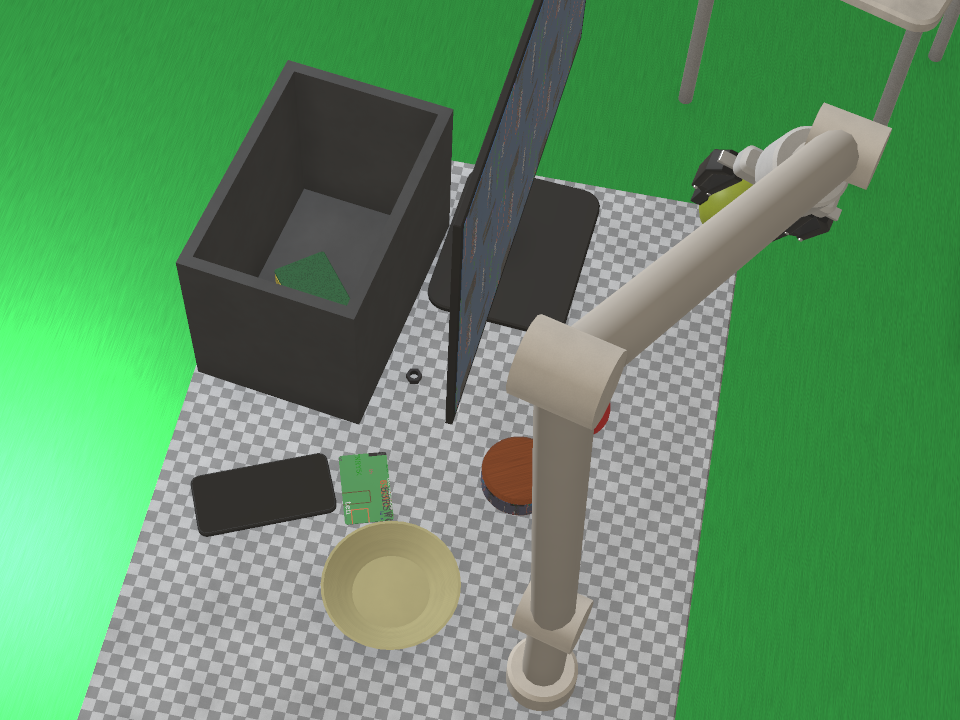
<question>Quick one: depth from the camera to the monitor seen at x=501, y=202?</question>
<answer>Looks like 6 ft.</answer>
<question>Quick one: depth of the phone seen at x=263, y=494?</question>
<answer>Looks like 6 ft.</answer>
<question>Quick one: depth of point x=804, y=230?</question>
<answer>Looks like 5 ft.</answer>
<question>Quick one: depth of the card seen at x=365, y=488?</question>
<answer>Looks like 6 ft.</answer>
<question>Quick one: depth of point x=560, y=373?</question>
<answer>Looks like 3 ft.</answer>
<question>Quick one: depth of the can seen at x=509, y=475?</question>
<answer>Looks like 6 ft.</answer>
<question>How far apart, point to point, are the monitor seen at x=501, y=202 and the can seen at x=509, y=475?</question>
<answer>Best guess: 1 ft.</answer>
